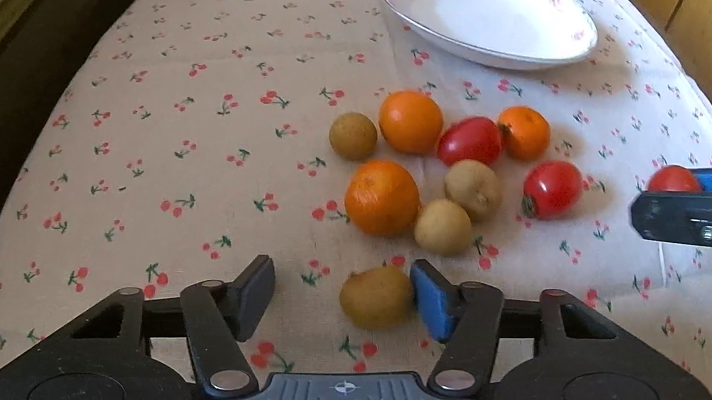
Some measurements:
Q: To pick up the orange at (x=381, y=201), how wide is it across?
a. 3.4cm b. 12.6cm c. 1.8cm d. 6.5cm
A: a
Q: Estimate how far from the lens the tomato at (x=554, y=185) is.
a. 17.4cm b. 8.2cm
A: a
